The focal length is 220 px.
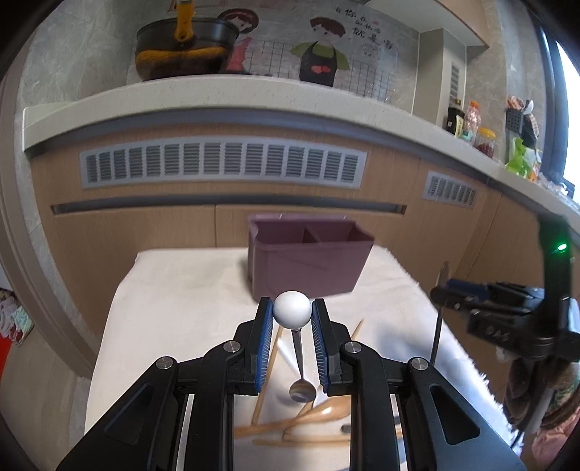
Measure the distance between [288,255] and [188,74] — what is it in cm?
53.2

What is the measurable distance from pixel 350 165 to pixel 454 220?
0.435 meters

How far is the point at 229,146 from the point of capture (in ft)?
1.149

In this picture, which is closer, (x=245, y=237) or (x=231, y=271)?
(x=231, y=271)

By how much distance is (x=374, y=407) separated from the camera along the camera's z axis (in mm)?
45

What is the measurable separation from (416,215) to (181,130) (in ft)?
1.872

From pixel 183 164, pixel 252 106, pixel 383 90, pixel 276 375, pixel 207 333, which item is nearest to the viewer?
pixel 276 375

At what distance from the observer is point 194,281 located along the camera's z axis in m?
0.347

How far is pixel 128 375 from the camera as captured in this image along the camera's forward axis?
0.596 feet

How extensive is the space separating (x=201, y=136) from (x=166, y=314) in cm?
29.4

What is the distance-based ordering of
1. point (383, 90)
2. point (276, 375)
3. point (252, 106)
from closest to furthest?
1. point (276, 375)
2. point (252, 106)
3. point (383, 90)

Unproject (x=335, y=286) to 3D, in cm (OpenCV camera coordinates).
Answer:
(7.3, 6.6, 35.3)

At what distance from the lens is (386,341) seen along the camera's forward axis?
0.941 feet

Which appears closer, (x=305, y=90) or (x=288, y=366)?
(x=288, y=366)

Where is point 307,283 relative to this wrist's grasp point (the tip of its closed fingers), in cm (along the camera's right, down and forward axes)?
(2.5, 2.3, 19.8)

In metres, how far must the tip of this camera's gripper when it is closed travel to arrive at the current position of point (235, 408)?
0.163

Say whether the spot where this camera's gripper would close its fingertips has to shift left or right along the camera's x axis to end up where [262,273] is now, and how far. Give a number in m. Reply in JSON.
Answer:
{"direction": "left", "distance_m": 0.037}

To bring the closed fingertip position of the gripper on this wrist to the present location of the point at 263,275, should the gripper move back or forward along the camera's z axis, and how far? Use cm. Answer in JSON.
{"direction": "forward", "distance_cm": 16.6}

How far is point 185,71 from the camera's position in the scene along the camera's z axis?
15.21 inches

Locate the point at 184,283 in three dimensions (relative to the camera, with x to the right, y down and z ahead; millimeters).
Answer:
(-178, 65, 339)

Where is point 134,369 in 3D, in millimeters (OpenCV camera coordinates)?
(-193, 153, 193)

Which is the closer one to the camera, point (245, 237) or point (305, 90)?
point (305, 90)

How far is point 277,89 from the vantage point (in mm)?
295

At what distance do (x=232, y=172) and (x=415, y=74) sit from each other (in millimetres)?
1150

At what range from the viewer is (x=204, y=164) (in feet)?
1.169

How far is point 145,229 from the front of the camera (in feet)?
1.273

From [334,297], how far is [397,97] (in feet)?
3.470
